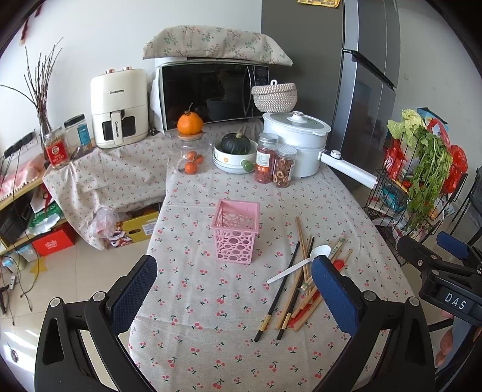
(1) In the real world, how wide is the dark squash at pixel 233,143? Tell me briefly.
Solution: Approximately 10.1 centimetres.
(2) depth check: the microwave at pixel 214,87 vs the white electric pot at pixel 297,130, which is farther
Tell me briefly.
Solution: The microwave is deeper.
